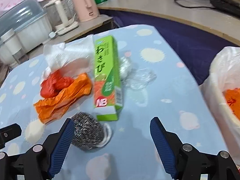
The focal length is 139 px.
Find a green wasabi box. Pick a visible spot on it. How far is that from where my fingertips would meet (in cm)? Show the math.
Where the fingertips would meet: pixel (113, 124), depth: about 12.9 cm
Green wasabi box: pixel (108, 76), depth: about 24.5 cm
Ahead = object depth - fingertip depth = 24.5 - 12.9 = 11.6 cm
Right of the fingertips: about -0.8 cm
Down from the fingertips: about -5.3 cm
Distance = sqrt(ahead^2 + right^2 + down^2) = sqrt(11.6^2 + (-0.8)^2 + (-5.3)^2) = 12.8 cm
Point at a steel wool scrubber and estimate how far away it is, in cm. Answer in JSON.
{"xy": [87, 134], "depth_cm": 18.2}
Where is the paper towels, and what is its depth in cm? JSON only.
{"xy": [64, 53], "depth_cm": 28.8}
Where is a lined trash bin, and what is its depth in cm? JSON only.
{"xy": [222, 60], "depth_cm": 23.3}
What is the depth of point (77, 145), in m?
0.186
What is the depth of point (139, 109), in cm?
24.0
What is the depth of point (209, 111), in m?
0.200
